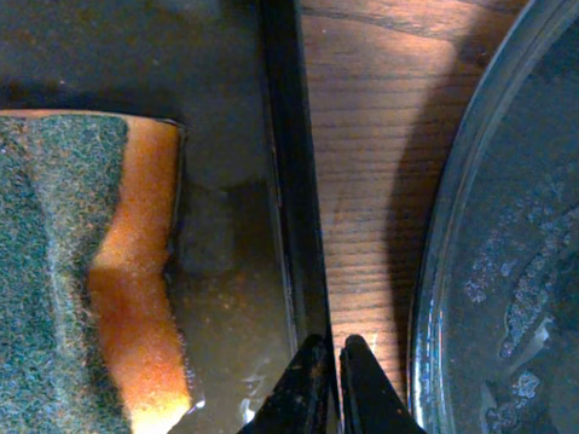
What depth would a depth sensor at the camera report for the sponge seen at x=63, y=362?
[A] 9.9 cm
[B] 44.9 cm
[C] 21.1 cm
A
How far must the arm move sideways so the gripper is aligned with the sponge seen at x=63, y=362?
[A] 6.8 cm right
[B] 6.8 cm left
B
